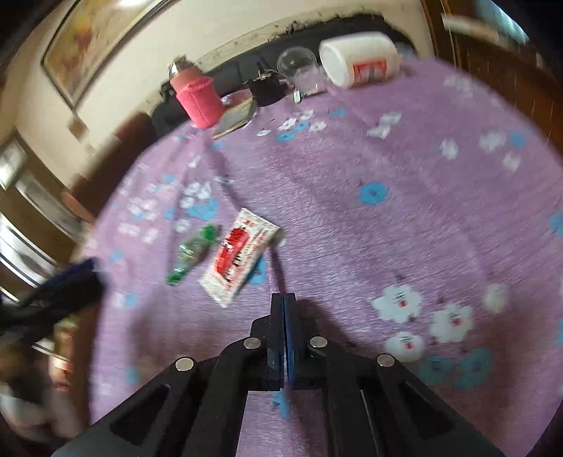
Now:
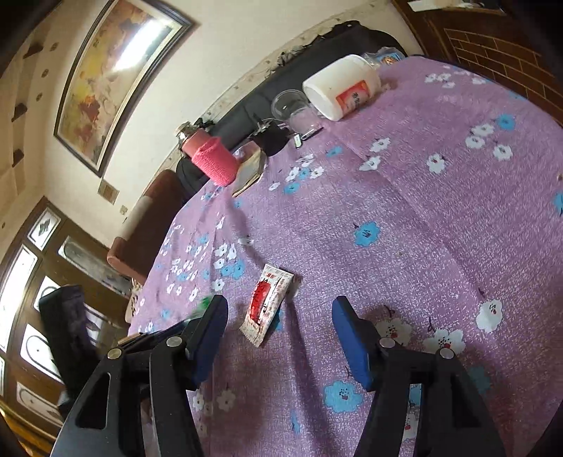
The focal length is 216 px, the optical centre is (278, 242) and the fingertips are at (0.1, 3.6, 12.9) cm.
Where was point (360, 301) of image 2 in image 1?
[364, 260]
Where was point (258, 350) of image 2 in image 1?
[227, 308]
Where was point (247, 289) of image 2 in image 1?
[218, 233]
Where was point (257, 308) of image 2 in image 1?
[228, 260]
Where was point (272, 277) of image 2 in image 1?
[252, 225]
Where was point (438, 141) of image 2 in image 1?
[452, 133]
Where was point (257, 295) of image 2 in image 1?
[230, 244]
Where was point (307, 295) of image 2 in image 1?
[297, 246]
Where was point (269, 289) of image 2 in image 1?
[247, 240]
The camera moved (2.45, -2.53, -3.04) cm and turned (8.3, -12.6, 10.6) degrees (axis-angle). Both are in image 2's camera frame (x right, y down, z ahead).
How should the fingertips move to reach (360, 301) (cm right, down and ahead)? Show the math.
Same point in image 1: (364, 260)
Lens distortion: small
Corrected for the turn = (364, 260) rotated by (-8.3, 12.6, -10.6) degrees = (433, 273)
Parallax in x = 433 − 360 = 73 px
Pixels from centre = 433 − 278 = 155 px
Depth = (focal length × move right − pixels from centre × move ahead) / parallax = (216 × 2.45 − 155 × (-3.04)) / 73 = (529.2 − (-471.2)) / 73 = 1000.4 / 73 = 13.7 cm
Right of the camera ≈ 5.6 cm
Down from the camera ≈ 4.1 cm
From the fingertips = (right, down, depth) − fingertips = (5.6, 4.1, 13.7) − (0.1, 3.6, 12.9) = (5.5, 0.5, 0.8) cm
Between the fingers? no
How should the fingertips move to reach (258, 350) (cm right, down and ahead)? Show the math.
Same point in image 1: (227, 308)
Lens distortion: small
Corrected for the turn = (227, 308) rotated by (-8.3, 12.6, -10.6) degrees = (290, 346)
Parallax in x = 290 − 258 = 32 px
Pixels from centre = 290 − 278 = 12 px
Depth = (focal length × move right − pixels from centre × move ahead) / parallax = (216 × 2.45 − 12 × (-3.04)) / 32 = (529.2 − (-36.48)) / 32 = 565.68 / 32 = 17.7 cm
Right of the camera ≈ -1.7 cm
Down from the camera ≈ 9.8 cm
From the fingertips = (right, down, depth) − fingertips = (-1.7, 9.8, 17.7) − (0.1, 3.6, 12.9) = (-1.8, 6.2, 4.8) cm
Between the fingers? no
